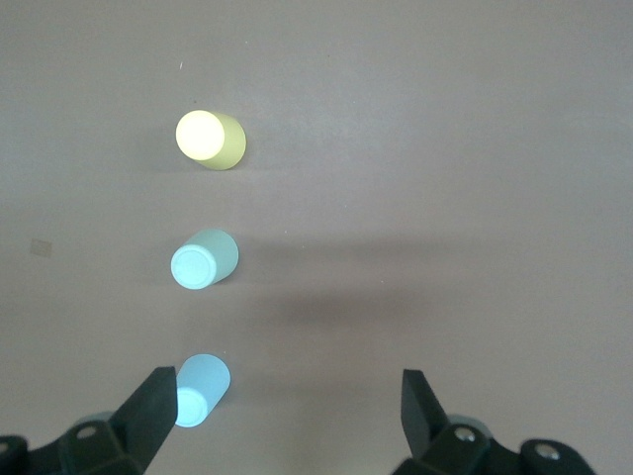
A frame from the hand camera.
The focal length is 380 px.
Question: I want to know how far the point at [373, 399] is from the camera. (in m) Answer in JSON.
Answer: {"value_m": 0.578}

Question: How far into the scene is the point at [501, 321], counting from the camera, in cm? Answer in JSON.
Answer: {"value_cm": 55.6}

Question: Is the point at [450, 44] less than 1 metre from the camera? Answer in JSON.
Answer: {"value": true}

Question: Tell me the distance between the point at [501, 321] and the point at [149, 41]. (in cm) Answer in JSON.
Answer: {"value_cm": 62.5}

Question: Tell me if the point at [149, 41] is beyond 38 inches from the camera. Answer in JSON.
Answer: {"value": false}

